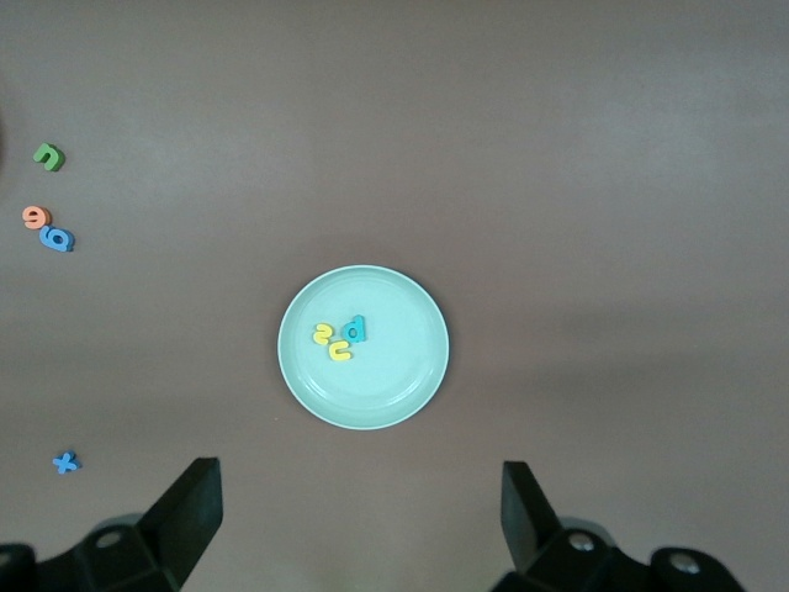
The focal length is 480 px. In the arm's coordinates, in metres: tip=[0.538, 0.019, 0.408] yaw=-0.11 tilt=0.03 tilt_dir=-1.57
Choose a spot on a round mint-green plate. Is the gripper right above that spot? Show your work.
Round mint-green plate: pixel (392, 373)
Spot straight below the gripper: (384, 299)
Error right in the image ~ 0.009 m
Error up in the image ~ -0.091 m
Image right, in the arm's axes = (cos(yaw), sin(yaw)) = (cos(-0.11), sin(-0.11)) = (0.994, -0.110)
Image up, in the arm's axes = (-sin(yaw), cos(yaw)) = (0.110, 0.994)
Move = error right * image right + error up * image up = 0.009 * (0.994, -0.110) + (-0.091) * (0.110, 0.994) = (-0.001, -0.091) m
New position = tip + move = (0.538, 0.019) + (-0.001, -0.091) = (0.537, -0.072) m
Length of the move = sqrt((-0.001)**2 + (-0.091)**2) = 0.091 m
Lined up (within 0.02 m)? 0.091 >= 0.02, so no
